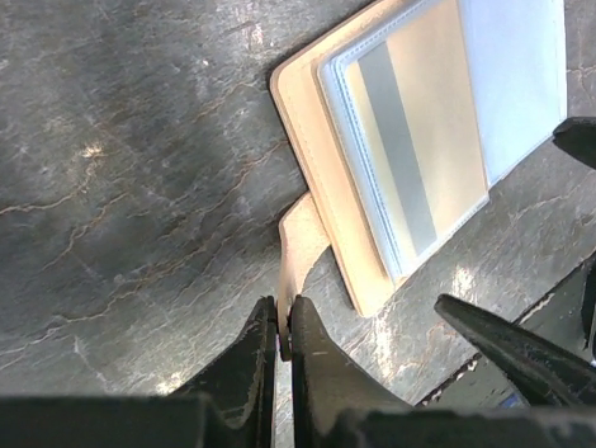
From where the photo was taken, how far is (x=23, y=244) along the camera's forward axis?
0.112 meters

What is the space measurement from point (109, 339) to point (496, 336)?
0.351ft

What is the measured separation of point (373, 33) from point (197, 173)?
0.233ft

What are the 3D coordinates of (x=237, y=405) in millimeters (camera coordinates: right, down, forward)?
(-9, 27, 73)

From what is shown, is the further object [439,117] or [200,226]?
[439,117]

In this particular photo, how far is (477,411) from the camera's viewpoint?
3.4cm

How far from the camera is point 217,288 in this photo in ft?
0.496

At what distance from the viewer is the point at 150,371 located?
143mm

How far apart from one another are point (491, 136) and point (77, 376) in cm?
18.4

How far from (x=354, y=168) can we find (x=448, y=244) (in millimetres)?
86

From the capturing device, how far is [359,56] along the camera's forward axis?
15.6 centimetres

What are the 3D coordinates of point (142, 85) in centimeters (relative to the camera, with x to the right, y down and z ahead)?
(-3.8, -3.4, 12.2)

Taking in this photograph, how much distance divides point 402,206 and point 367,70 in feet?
0.176

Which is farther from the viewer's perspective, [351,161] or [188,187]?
[351,161]

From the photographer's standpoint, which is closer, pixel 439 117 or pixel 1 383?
pixel 1 383

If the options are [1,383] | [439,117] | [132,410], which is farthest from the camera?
[439,117]

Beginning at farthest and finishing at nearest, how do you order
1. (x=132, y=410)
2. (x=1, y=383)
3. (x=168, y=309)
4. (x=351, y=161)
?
(x=351, y=161), (x=168, y=309), (x=1, y=383), (x=132, y=410)

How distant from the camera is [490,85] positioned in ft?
0.672

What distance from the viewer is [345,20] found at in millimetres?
155

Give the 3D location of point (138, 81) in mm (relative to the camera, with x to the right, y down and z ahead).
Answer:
(-38, -34, 121)

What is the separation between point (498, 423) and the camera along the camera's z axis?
33 millimetres

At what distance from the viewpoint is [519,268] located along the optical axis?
0.287 metres

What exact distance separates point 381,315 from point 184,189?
11.0cm
